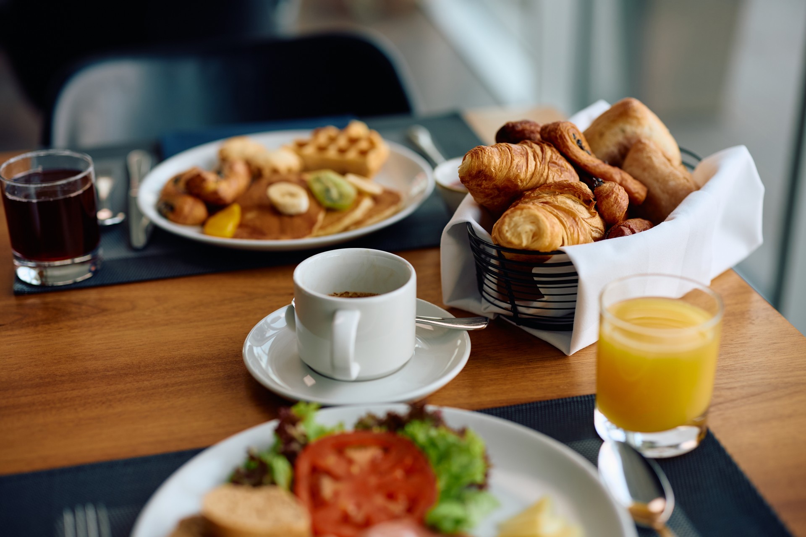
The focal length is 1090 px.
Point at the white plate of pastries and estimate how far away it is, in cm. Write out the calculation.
Pixel: (287, 188)
Opposite edges: (137, 200), (432, 176)
Size in the image = sqrt((432 - 137)^2 + (200 - 176)^2) = 296 px
Physical size: about 27.4 cm
Depth = focal length * physical size / size in the image = 1090 * 27.4 / 296 = 100.9 cm
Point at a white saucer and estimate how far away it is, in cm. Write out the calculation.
Pixel: (325, 390)
Opposite edges: (247, 366), (466, 361)
Size in the image = sqrt((466 - 247)^2 + (366 - 361)^2) = 219 px
Physical size: about 15.1 cm
Depth = focal length * physical size / size in the image = 1090 * 15.1 / 219 = 75.2 cm
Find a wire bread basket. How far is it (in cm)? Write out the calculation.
Pixel: (533, 279)
Opposite edges: (488, 302), (700, 159)
Size in the image = sqrt((700 - 488)^2 + (302 - 159)^2) = 256 px
Physical size: about 18.6 cm
Depth = focal length * physical size / size in the image = 1090 * 18.6 / 256 = 79.2 cm
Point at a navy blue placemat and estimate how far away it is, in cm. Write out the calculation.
Pixel: (220, 258)
Opposite edges: (14, 284), (478, 142)
Size in the image = sqrt((478 - 14)^2 + (284 - 142)^2) = 485 px
Physical size: about 43.0 cm
Depth = focal length * physical size / size in the image = 1090 * 43.0 / 485 = 96.6 cm
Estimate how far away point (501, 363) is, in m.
0.78
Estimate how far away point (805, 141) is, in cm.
132.0
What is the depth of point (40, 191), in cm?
87.1
